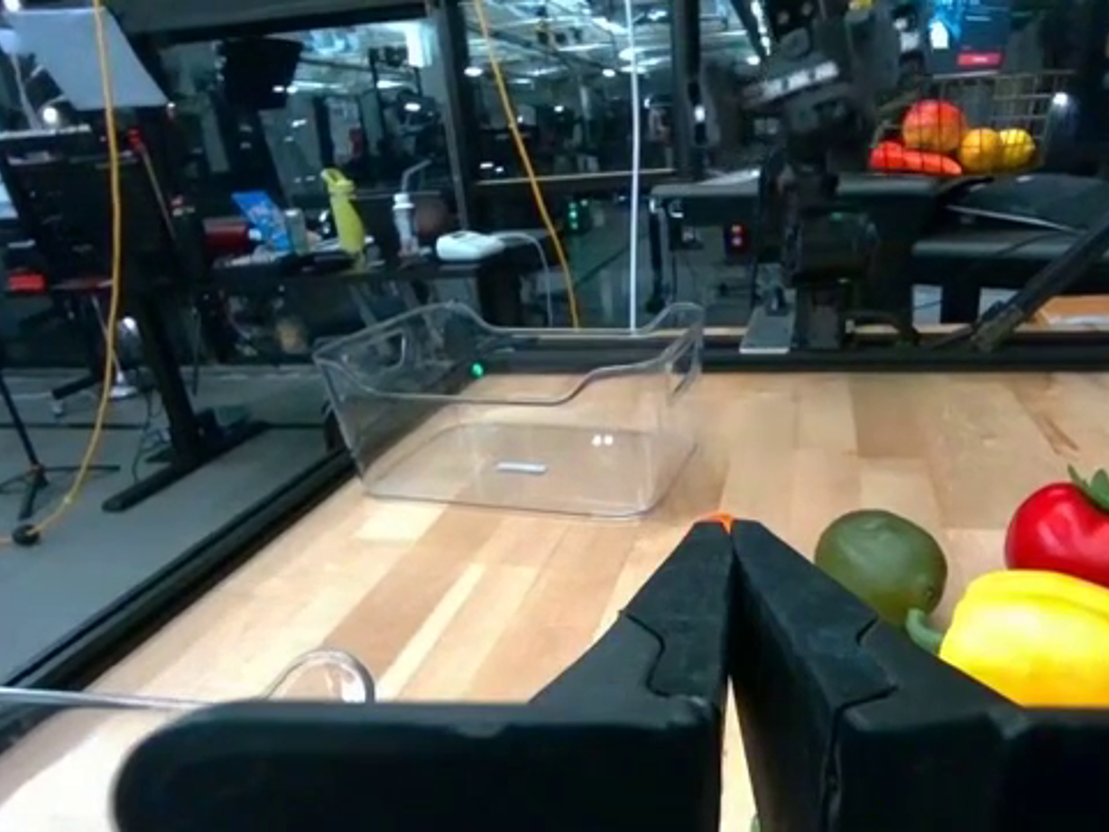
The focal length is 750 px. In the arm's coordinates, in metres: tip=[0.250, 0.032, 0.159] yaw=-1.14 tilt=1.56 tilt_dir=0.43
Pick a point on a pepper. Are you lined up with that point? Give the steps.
Pepper: at (1054, 641)
Where the gripper would land if lowered straight down: below the picture
Offset right in the picture ≈ 0.118 m
Offset up in the picture ≈ 0.118 m
Picture right, in the arm's axes = (cos(yaw), sin(yaw)) = (cos(-1.14), sin(-1.14)) = (0.418, -0.909)
Picture up, in the arm's axes = (-sin(yaw), cos(yaw)) = (0.909, 0.418)
Move = offset right · picture right + offset up · picture up = 0.118 · (0.418, -0.909) + 0.118 · (0.909, 0.418) = (0.157, -0.058) m
Target = tip + move = (0.250, 0.032) + (0.157, -0.058) = (0.407, -0.026) m
Length of the move = √(0.157² + (-0.058)²) = 0.167 m
Lined up (within 0.02 m)? 0.167 ≥ 0.02, so no
